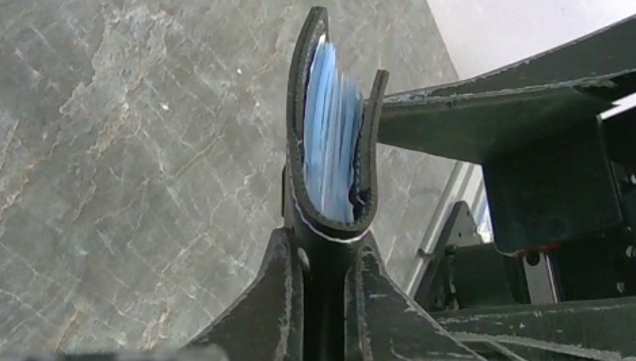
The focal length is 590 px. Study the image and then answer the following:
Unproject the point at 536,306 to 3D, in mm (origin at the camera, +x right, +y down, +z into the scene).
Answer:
(60, 35, 161)

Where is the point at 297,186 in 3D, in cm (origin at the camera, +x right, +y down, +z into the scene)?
(-0.4, 0.1, 11.0)

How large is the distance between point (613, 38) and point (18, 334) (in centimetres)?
23.3

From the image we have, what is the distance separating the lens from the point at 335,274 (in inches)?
4.32

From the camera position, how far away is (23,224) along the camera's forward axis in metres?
0.24

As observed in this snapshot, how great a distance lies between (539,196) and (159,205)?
0.18 m

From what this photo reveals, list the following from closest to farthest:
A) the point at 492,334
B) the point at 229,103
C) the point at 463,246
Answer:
the point at 492,334 < the point at 229,103 < the point at 463,246

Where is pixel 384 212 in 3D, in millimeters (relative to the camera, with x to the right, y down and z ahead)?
(55, 26, 483)

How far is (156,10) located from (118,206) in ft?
0.38

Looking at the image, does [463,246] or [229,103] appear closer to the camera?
[229,103]

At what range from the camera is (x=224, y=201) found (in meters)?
0.33

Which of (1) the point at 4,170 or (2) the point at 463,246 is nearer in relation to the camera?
(1) the point at 4,170

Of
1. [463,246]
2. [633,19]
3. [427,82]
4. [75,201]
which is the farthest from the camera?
[427,82]

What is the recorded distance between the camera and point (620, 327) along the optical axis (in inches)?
5.93

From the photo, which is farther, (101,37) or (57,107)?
(101,37)

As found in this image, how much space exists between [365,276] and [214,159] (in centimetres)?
23.6

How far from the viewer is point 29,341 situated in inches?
8.95

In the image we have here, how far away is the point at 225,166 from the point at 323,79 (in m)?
0.21

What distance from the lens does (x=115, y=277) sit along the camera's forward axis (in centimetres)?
26.4

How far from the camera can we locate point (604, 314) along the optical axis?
0.500 feet

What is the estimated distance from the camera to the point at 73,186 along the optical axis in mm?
257

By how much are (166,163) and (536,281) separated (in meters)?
0.19

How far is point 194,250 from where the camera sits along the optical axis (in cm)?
30.6
